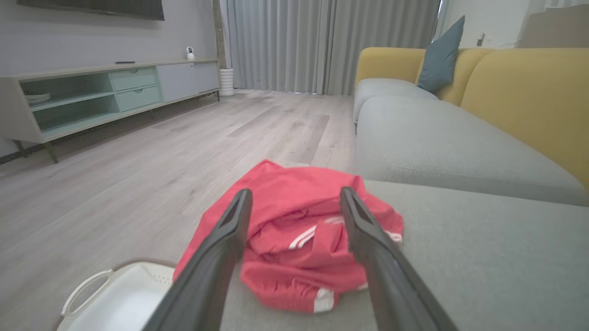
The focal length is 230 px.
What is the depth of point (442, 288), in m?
0.24
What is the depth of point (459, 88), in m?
1.45
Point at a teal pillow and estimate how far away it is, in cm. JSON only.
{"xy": [436, 76], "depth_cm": 162.9}
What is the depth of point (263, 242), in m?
0.24
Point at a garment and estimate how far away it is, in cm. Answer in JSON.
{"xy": [301, 269], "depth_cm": 22.4}
